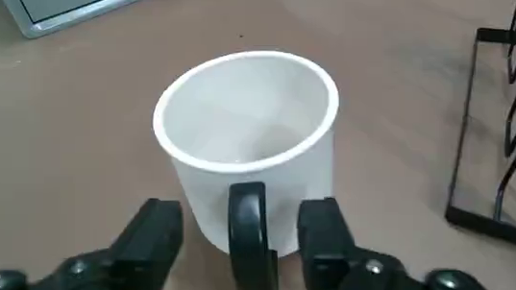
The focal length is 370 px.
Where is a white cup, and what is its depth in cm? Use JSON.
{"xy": [248, 116], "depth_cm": 24.5}
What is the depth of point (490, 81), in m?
0.313
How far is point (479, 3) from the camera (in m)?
0.428
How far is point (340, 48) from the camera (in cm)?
38.2
